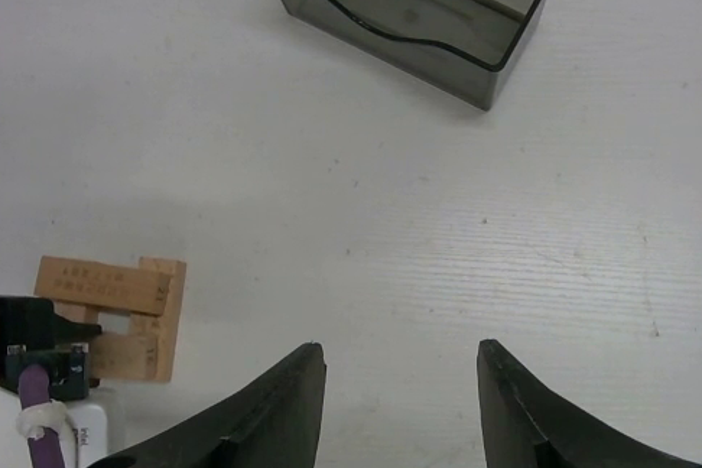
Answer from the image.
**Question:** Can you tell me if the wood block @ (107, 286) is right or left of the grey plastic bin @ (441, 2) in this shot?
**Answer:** left

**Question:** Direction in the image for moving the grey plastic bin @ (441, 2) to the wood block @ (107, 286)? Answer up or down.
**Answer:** down

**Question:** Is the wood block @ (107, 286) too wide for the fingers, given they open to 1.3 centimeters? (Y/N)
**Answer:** Y

